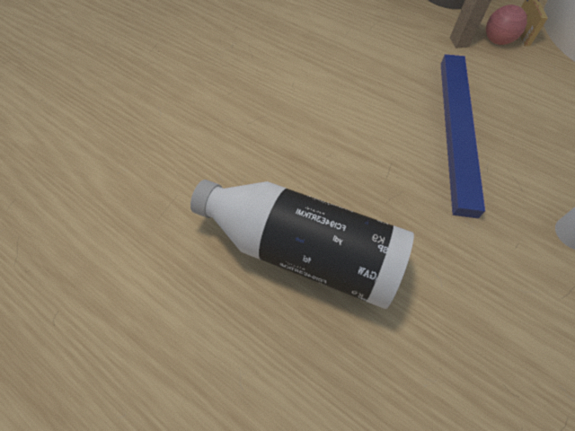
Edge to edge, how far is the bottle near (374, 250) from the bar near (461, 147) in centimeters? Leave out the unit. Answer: 7
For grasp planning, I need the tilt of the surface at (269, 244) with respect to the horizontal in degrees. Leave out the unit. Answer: 56
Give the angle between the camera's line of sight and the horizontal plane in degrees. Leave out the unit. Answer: 60
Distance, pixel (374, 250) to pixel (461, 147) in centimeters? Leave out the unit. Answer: 18
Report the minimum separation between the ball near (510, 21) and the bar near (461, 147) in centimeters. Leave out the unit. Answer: 5
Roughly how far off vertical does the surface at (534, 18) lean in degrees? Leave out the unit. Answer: 0
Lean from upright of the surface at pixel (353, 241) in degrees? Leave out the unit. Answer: 80
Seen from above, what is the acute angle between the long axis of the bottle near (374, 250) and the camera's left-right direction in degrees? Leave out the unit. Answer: 23
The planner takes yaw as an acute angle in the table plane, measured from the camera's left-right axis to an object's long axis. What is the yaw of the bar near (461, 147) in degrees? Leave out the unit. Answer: 81
